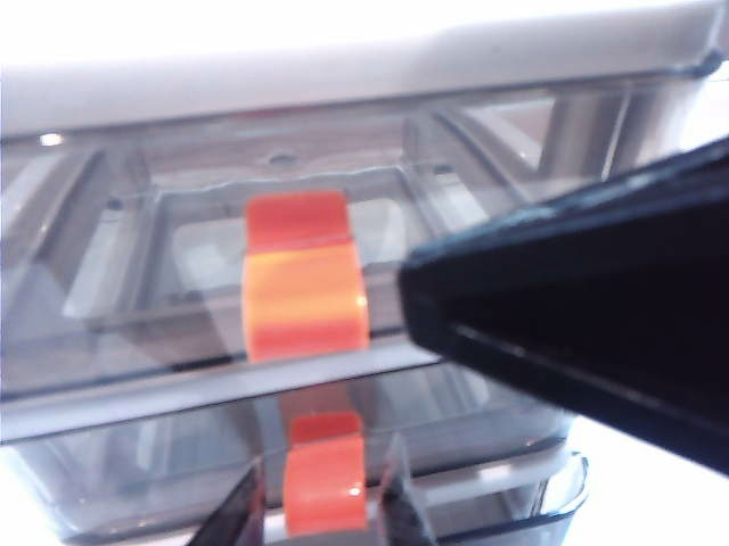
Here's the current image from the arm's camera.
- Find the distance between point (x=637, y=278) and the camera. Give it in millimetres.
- Close to 43 millimetres.
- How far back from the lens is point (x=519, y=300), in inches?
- 2.0 inches or so.
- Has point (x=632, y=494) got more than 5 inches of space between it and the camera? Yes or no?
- Yes
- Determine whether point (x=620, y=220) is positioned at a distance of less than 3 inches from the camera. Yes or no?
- Yes
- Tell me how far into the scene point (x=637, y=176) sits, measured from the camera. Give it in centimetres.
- I'd say 4.7 centimetres.
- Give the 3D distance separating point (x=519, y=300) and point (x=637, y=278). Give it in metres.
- roughly 0.011 metres
